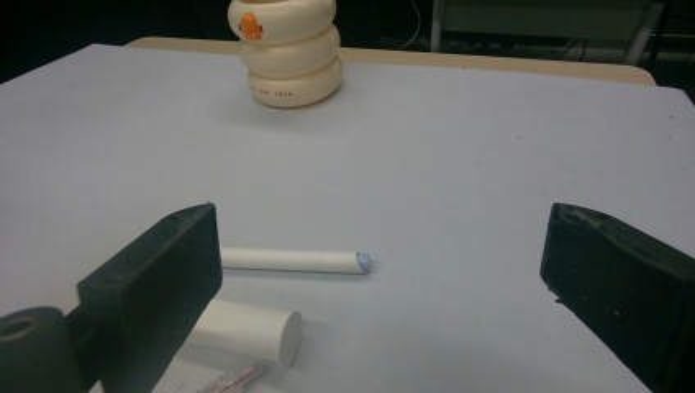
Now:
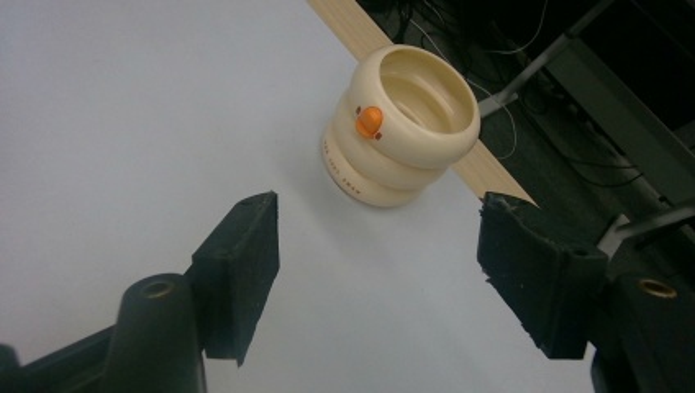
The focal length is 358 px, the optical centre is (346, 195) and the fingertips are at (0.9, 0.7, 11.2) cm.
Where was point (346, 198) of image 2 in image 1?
[290, 111]
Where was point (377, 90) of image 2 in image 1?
[241, 5]
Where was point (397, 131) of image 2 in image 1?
[270, 17]
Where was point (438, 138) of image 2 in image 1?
[300, 2]
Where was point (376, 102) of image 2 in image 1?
[244, 11]
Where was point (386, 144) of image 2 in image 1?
[272, 32]
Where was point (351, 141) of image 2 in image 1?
[256, 56]
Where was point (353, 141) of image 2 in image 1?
[257, 55]
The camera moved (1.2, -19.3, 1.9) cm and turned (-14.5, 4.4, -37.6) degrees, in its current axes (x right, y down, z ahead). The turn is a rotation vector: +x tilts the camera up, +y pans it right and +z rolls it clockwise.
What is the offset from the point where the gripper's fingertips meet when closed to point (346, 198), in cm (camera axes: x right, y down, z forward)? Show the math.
Match in image 1: (290, 111)
Lens distortion: small
Without the rotation = (290, 111) rotated by (14.5, -4.4, 37.6) degrees = (358, -17)
Shift in y = -17 − 198 = -215 px
Pixels from centre = -17 − 195 = -212 px
Depth = (focal length × move down − pixels from centre × move ahead) ÷ shift = (358 × (-19.3) − (-212) × 1.9) ÷ (-215) = (-6909.4 − (-402.8)) ÷ (-215) = -6506.6 ÷ (-215) = 30.3 cm
Right of the camera = (x − centre x) × depth ÷ focal length = (346 − 346) × 30.3 ÷ 358 = 0.0 cm
Down from the camera = (y − centre y) × depth ÷ focal length = (198 − 195) × 30.3 ÷ 358 = 0.3 cm
From the fingertips = (right, down, depth) − fingertips = (0.0, 0.3, 30.3) − (0.9, 0.7, 11.2) = (-0.9, -0.4, 19.1) cm
If I closed now, would that point be between the fingertips? no
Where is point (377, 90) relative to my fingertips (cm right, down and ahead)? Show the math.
Match in image 1: (241, 5)
Lens distortion: small
Without the rotation = (241, 5) rotated by (14.5, -4.4, 37.6) degrees = (391, -173)
Shift in y = -173 − 90 = -263 px
Pixels from centre = -173 − 195 = -368 px
Depth = (focal length × move down − pixels from centre × move ahead) ÷ shift = (358 × (-19.3) − (-368) × 1.9) ÷ (-263) = (-6909.4 − (-699.2)) ÷ (-263) = -6210.2 ÷ (-263) = 23.6 cm
Right of the camera = (x − centre x) × depth ÷ focal length = (377 − 346) × 23.6 ÷ 358 = 2.0 cm
Down from the camera = (y − centre y) × depth ÷ focal length = (90 − 195) × 23.6 ÷ 358 = -6.9 cm
From the fingertips = (right, down, depth) − fingertips = (2.0, -6.9, 23.6) − (0.9, 0.7, 11.2) = (1.1, -7.6, 12.4) cm
If I closed now, would that point be between the fingertips? no
